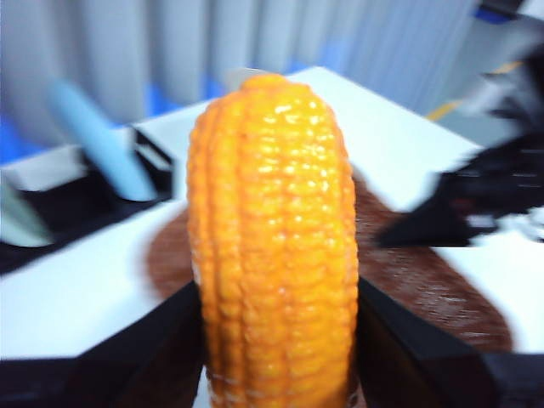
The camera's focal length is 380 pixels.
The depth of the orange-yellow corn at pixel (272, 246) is 91mm.
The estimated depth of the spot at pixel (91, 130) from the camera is 475mm.
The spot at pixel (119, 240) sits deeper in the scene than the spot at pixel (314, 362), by 468mm.
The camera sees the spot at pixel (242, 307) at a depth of 93mm.
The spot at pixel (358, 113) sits 948mm from the camera.
